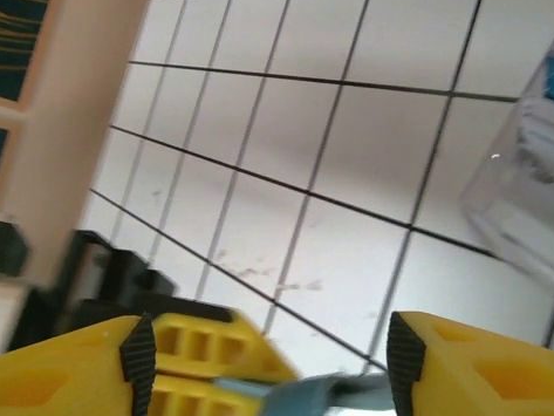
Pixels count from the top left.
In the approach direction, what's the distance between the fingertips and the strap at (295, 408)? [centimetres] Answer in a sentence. Along the tool axis, the strap at (295, 408) sits beyond the tool tip by 1.8cm.
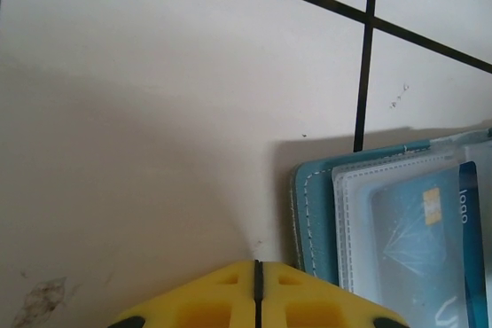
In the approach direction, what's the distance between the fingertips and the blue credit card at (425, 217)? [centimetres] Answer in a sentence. Along the tool axis, the blue credit card at (425, 217) sits beyond the tool tip by 2.1cm.
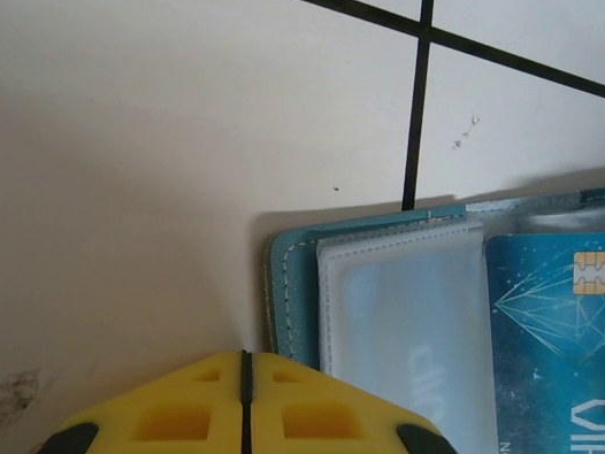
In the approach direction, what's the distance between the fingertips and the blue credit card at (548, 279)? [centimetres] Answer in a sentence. Along the tool axis, the blue credit card at (548, 279) sits beyond the tool tip by 2.4cm.
